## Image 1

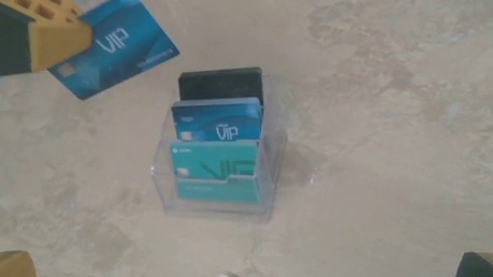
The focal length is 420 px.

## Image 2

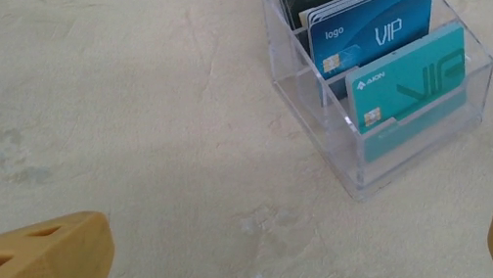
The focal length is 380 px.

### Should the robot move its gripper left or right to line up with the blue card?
Right.

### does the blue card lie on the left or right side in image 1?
Left.

